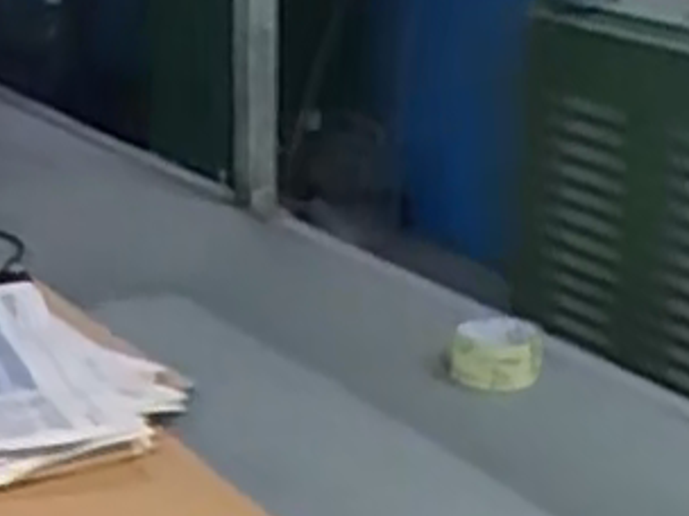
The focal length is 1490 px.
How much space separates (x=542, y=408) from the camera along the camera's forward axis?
132.8cm

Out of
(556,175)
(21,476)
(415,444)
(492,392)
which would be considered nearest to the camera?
(21,476)

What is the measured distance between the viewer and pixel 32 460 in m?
1.126

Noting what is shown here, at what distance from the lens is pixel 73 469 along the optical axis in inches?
44.63

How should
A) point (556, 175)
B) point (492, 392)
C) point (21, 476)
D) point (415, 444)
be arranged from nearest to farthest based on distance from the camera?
point (21, 476)
point (415, 444)
point (492, 392)
point (556, 175)

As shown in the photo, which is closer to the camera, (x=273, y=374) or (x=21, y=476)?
(x=21, y=476)

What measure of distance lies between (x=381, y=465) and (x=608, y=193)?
556 mm

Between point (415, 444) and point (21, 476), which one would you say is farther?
point (415, 444)

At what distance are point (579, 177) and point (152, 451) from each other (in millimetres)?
659

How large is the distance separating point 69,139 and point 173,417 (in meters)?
0.879

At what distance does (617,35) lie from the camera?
4.927 feet

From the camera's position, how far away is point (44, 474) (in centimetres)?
112.6

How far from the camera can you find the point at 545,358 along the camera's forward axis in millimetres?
1426

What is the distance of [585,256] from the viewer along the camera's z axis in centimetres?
164.8

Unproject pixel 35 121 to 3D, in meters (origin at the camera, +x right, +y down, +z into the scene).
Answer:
(-0.447, -0.198, 2.130)

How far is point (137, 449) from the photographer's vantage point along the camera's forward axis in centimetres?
115.9

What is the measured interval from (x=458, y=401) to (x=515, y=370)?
0.081 meters

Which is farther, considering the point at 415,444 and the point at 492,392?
the point at 492,392

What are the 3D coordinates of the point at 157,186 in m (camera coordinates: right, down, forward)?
(-0.245, -0.093, 1.935)

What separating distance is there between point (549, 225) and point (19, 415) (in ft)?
2.202

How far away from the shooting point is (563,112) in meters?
1.576

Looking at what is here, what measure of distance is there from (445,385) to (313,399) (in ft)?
0.434

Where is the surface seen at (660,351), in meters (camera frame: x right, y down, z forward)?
(0.317, 0.094, 1.505)
